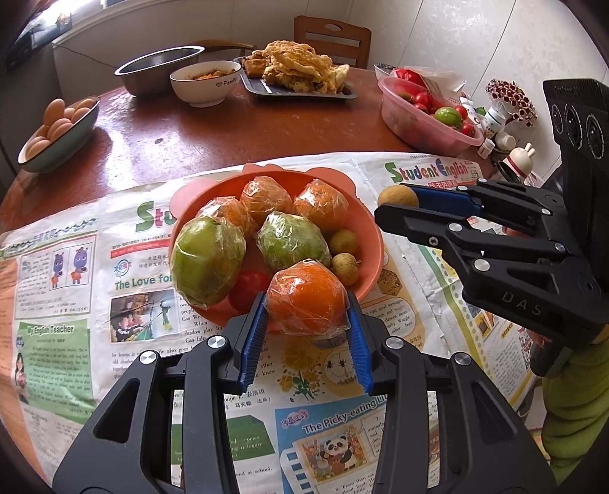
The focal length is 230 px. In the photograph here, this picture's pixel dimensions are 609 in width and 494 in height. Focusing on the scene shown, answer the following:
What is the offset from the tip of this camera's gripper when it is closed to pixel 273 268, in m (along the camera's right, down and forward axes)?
(-0.020, -0.018, 0.022)

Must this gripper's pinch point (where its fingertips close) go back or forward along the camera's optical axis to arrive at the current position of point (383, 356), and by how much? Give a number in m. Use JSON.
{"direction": "back", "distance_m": 0.055}

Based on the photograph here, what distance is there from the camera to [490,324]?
18.2 centimetres

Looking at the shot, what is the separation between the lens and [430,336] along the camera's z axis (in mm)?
167

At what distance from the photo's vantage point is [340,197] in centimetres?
17.7

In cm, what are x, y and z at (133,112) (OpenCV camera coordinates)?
(-29.8, -22.8, 28.0)

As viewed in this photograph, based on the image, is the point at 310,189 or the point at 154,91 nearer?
the point at 310,189

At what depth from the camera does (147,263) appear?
156 millimetres

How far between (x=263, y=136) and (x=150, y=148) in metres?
0.150

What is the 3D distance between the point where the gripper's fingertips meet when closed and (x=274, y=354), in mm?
46

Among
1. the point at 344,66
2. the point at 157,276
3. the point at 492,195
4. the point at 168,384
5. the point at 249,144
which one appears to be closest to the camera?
the point at 168,384

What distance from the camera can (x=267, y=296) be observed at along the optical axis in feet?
0.349

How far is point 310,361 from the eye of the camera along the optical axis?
14.6cm

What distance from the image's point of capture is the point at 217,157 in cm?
23.7

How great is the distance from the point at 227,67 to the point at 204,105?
89 millimetres

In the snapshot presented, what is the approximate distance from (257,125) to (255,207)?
0.178 meters

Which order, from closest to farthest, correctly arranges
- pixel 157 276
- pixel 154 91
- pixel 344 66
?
pixel 157 276, pixel 154 91, pixel 344 66

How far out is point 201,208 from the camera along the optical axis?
160mm

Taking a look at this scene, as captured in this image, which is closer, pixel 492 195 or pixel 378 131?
pixel 492 195

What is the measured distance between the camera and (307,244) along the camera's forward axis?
14.7 centimetres

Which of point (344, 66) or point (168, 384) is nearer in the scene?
point (168, 384)

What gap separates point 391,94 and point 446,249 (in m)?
0.288

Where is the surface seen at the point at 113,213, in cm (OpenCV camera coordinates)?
(-18.2, -2.9, 16.9)

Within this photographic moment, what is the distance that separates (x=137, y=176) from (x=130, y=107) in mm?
240

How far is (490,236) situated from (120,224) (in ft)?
0.874

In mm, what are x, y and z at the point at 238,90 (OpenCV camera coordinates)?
(-117, -275, 346)

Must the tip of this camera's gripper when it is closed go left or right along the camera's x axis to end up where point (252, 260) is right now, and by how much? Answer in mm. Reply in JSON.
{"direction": "left", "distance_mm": 36}
